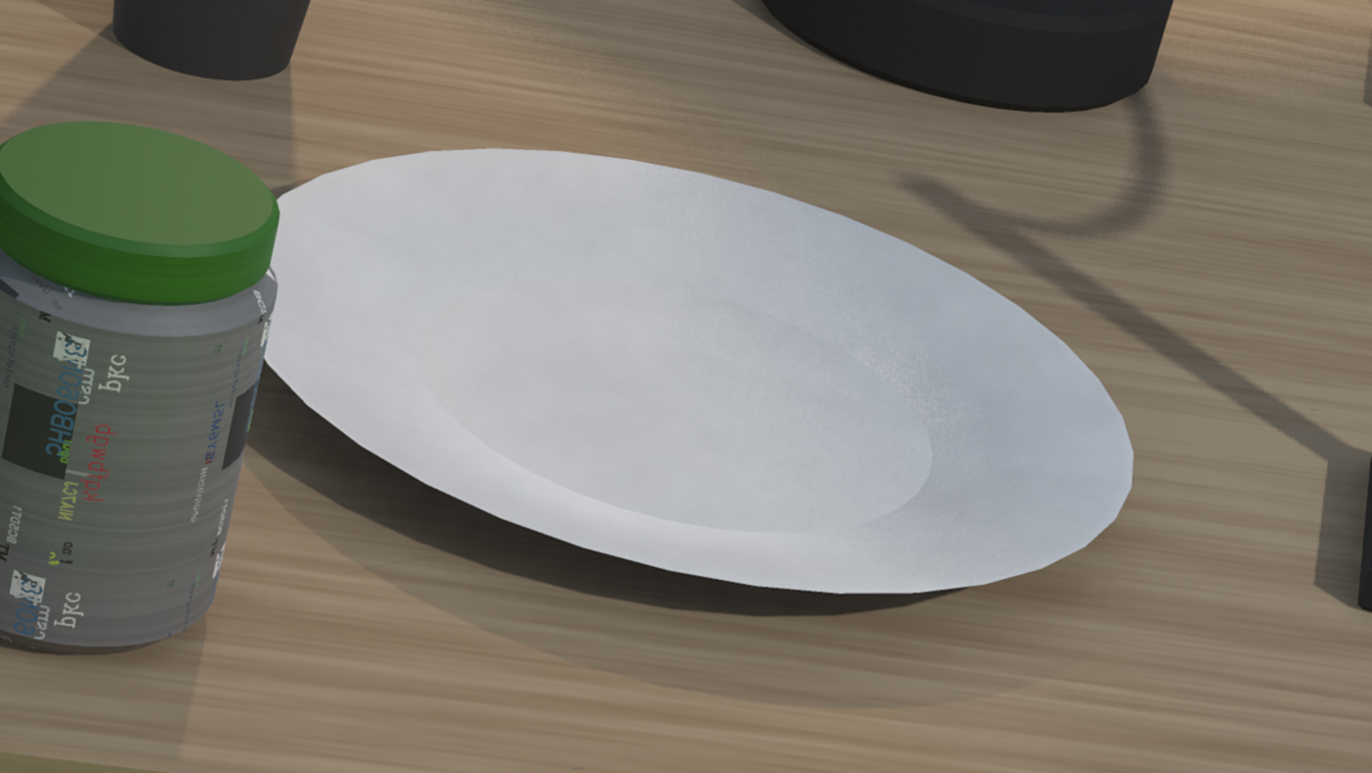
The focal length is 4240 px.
The camera is separated from the plate located at (690, 372) by 1161 mm.
Seen from the camera, the surface at (846, 33) lies further off than the surface at (945, 419) by about 233 mm.
The picture puts the jar located at (123, 378) at a depth of 927 mm.
Checking the surface at (657, 412) against the surface at (223, 462), the one with less depth is the surface at (223, 462).
Relative to the camera, the surface at (654, 247) sits at a depth of 1218 mm.
From the lens, the surface at (566, 519) is about 1047 mm away.
The depth at the surface at (484, 473) is 1065 mm.
